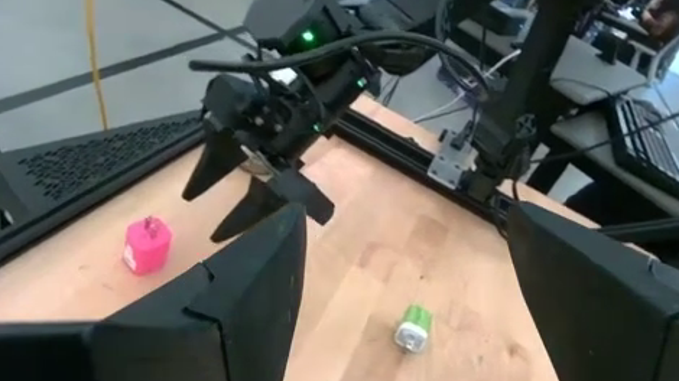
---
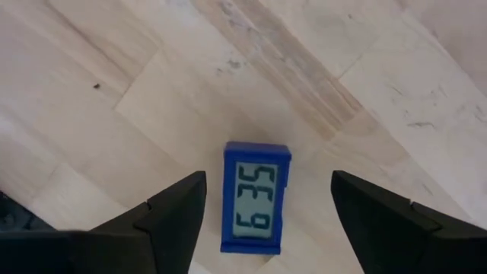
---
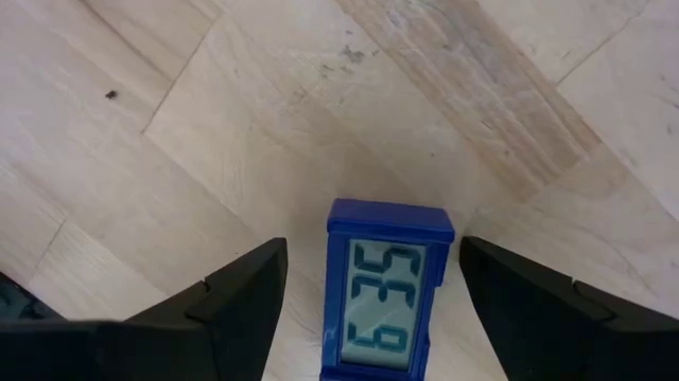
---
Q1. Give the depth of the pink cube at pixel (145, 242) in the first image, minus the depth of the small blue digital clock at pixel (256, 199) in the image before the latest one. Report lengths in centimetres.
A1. 29.0 cm

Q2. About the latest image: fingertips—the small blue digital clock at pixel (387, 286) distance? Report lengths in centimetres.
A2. 1.7 cm

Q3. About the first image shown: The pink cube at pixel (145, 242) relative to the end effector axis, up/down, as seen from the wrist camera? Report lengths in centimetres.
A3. down by 18.1 cm

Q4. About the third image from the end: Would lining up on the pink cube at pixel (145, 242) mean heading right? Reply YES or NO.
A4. NO

